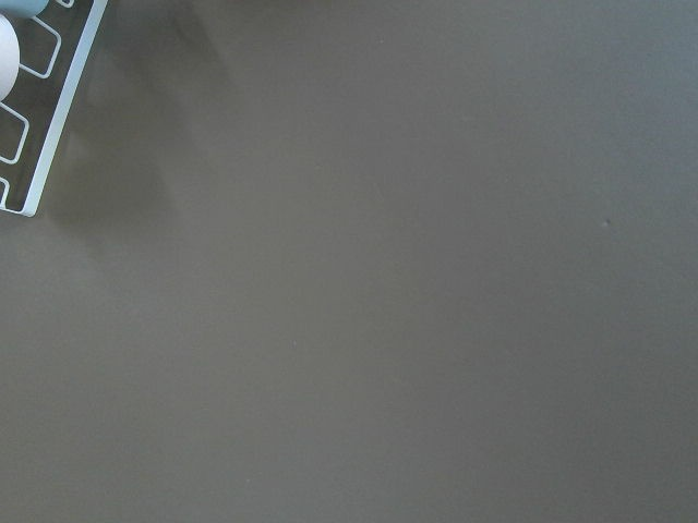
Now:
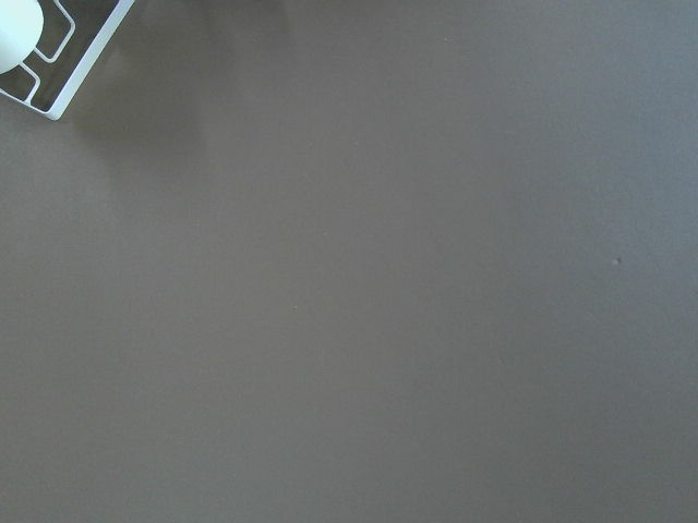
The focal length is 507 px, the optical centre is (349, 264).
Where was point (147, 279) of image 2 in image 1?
[148, 348]
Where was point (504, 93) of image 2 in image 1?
[451, 80]
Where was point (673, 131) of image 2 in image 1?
[635, 74]
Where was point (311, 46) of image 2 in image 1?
[252, 83]
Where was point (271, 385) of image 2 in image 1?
[286, 426]
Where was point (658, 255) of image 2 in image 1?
[648, 207]
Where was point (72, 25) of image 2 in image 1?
[26, 123]
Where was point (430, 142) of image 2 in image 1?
[388, 148]
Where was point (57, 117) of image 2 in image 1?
[32, 213]
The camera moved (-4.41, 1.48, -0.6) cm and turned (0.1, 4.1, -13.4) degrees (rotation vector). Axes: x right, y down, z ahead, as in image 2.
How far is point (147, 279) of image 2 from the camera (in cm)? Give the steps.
Match in image 1: (148, 348)
Lens distortion: small
Without the rotation = (148, 348) rotated by (-0.1, -4.1, 13.4) degrees = (90, 297)
Shift in x = 90 - 147 = -57 px
Pixels from centre = 90 - 349 = -259 px
Depth = (focal length * move right - pixels from centre * move ahead) / shift = (507 * (-4.41) - (-259) * (-0.6)) / (-57) = (-2235.87 - 155.4) / (-57) = -2391.27 / (-57) = 42.0 cm
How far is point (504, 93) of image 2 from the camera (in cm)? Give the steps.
Match in image 1: (451, 80)
Lens distortion: small
Without the rotation = (451, 80) rotated by (-0.1, -4.1, 13.4) degrees = (453, 108)
Shift in x = 453 - 504 = -51 px
Pixels from centre = 453 - 349 = 104 px
Depth = (focal length * move right - pixels from centre * move ahead) / shift = (507 * (-4.41) - 104 * (-0.6)) / (-51) = (-2235.87 - (-62.4)) / (-51) = -2173.47 / (-51) = 42.6 cm
